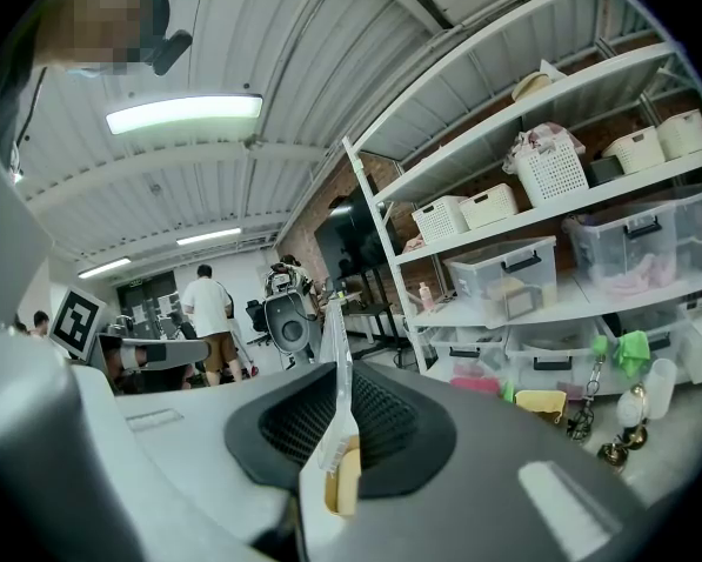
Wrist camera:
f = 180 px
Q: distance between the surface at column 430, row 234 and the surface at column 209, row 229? about 12.0 ft
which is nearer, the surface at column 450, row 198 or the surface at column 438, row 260 the surface at column 450, row 198
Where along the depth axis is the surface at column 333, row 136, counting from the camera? about 6.5 ft
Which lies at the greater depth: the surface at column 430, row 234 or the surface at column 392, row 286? the surface at column 392, row 286
